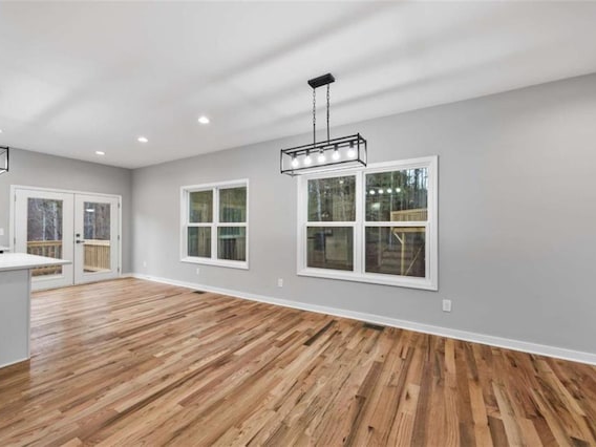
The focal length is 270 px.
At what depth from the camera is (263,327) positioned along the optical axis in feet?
11.3

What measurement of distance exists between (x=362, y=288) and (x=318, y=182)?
171 cm

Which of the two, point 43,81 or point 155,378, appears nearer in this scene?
point 155,378

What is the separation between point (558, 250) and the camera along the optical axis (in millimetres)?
2793

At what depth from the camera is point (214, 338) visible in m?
3.07

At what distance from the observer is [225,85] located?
2.82 m

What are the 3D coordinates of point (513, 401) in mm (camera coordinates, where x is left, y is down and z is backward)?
(-1580, 1309, -2062)

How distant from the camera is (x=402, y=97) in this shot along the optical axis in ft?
10.2

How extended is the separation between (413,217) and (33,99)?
4718 mm

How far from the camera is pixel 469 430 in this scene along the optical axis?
176 centimetres

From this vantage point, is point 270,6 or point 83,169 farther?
point 83,169

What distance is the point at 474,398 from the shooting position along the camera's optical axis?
2094 mm

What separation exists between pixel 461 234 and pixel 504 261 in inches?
19.0

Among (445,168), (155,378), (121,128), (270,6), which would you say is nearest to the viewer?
(270,6)

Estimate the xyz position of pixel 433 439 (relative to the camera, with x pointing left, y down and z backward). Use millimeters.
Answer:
(-818, 1305, -1682)

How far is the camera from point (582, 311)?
106 inches

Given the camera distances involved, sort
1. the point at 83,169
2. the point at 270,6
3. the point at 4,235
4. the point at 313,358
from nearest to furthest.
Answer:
1. the point at 270,6
2. the point at 313,358
3. the point at 4,235
4. the point at 83,169

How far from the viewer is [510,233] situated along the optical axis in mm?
2981

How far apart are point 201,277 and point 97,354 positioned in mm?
2782

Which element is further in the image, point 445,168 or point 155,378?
point 445,168

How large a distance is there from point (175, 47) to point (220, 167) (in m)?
3.03

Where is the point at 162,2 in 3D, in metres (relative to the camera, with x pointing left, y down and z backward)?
(0.89, -1.44, -1.76)

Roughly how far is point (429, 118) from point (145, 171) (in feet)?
20.0
